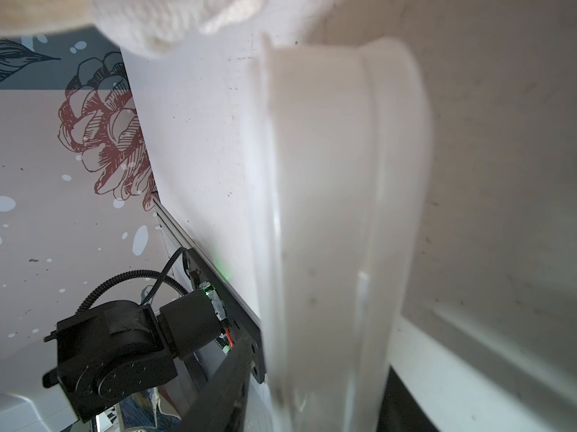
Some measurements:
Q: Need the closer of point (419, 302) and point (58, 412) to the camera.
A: point (419, 302)
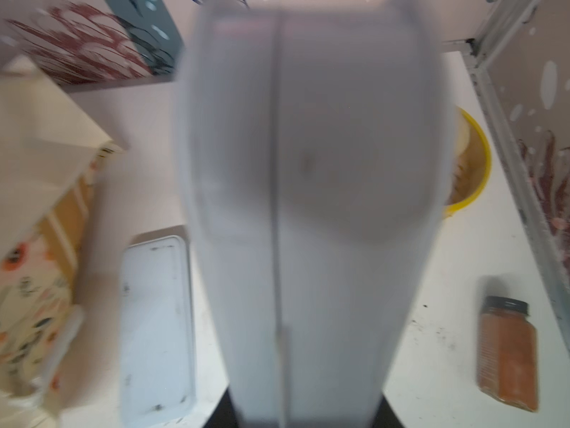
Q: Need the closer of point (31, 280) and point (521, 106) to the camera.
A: point (31, 280)
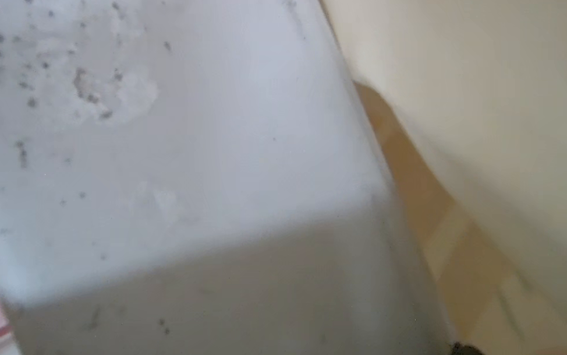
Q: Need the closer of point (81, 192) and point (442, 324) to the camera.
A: point (81, 192)
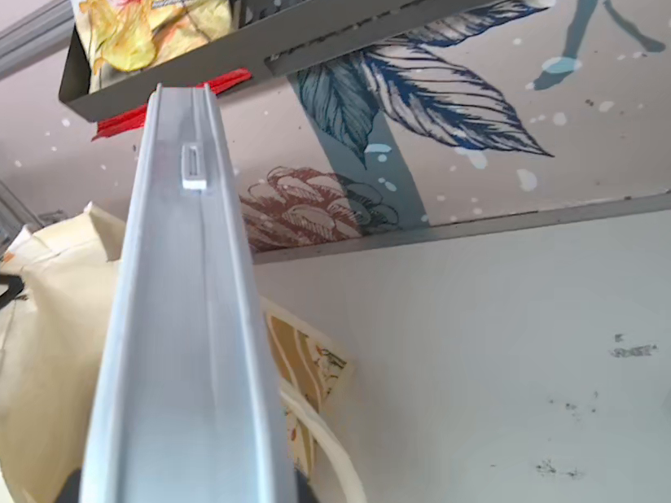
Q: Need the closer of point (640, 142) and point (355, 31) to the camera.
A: point (355, 31)
